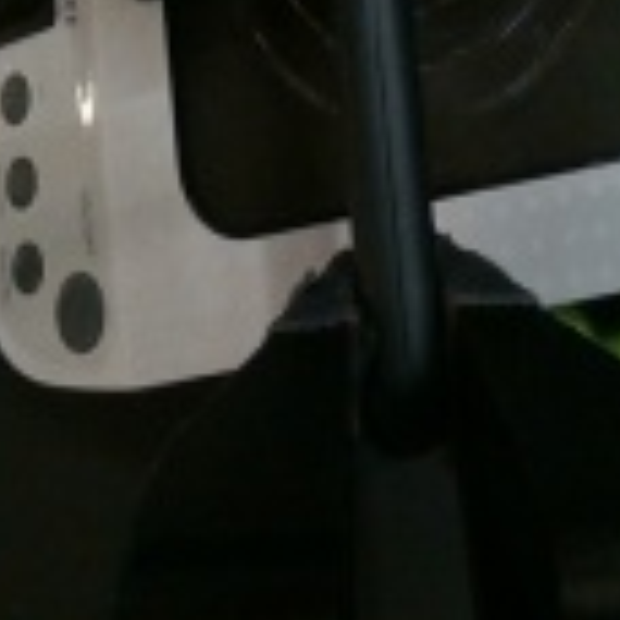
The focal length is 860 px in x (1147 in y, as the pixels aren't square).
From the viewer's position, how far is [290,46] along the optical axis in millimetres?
186

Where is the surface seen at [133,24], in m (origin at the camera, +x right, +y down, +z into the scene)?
(-0.039, -0.047, 0.187)

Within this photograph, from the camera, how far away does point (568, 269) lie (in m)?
0.17

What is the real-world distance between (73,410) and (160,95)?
0.07 meters

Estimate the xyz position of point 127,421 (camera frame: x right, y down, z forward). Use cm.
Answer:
(-4.4, 2.0, 21.5)

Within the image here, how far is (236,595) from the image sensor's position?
0.07m

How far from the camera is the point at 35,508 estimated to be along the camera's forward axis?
0.714 feet

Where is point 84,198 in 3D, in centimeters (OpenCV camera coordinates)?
(-5.0, -1.9, 19.2)

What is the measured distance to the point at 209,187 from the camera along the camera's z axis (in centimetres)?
18.6

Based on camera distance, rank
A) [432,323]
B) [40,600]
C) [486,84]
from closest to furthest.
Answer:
1. [432,323]
2. [486,84]
3. [40,600]

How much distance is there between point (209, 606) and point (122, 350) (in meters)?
0.12

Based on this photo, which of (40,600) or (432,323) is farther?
(40,600)

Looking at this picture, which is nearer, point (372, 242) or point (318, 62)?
point (372, 242)

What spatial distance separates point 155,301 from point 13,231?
39 mm

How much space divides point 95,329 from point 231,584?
12.4 cm

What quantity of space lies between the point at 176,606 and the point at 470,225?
112mm

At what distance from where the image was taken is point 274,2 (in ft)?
0.61

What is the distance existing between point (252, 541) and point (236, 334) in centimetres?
10.5

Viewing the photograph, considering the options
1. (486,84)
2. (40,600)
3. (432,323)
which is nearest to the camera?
(432,323)

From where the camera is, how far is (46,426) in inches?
8.60

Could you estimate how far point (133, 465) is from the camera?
0.703ft

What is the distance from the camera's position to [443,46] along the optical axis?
18.0 centimetres
